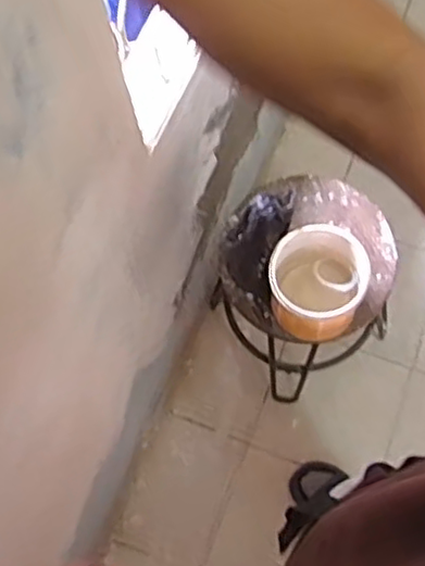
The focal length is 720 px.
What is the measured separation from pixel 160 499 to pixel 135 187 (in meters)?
0.826

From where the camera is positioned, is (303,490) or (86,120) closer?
(86,120)

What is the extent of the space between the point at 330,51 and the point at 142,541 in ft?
4.664

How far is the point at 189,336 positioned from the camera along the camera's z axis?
5.485 feet

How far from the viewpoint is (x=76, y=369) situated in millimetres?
1083

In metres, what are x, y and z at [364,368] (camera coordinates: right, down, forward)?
(0.350, 0.197, 1.658)

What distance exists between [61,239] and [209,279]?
2.783ft

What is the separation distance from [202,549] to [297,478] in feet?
0.841

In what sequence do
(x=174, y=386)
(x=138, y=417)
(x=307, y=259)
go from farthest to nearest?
(x=174, y=386) > (x=138, y=417) > (x=307, y=259)

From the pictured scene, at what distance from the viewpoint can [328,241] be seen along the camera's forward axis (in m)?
1.203

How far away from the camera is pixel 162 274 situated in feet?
4.386

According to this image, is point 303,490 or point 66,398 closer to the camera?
point 66,398

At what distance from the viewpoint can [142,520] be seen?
5.180ft

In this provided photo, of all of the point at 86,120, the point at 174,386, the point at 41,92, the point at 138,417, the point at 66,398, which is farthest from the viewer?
the point at 174,386

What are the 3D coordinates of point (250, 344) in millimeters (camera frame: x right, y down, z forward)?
(83, 135, 1578)

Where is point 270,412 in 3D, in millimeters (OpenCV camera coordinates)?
(135, 302, 1691)

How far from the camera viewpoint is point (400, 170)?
34.0 centimetres

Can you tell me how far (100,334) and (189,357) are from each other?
1.964 ft

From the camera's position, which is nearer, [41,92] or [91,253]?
[41,92]

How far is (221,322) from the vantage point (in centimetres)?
172.8

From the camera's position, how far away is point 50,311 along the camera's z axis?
3.007 ft

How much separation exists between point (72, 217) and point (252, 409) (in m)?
0.935

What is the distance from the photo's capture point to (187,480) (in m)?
1.621
